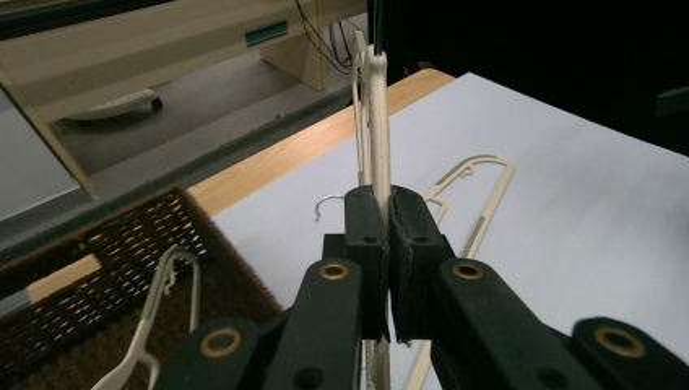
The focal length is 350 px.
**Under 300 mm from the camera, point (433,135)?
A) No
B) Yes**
A

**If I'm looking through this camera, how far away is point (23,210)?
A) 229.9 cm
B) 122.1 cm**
B

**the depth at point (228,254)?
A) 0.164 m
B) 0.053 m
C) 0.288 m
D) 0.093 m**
C

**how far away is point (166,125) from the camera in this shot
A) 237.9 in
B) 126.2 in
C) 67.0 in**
C

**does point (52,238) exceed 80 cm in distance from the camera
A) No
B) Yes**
B

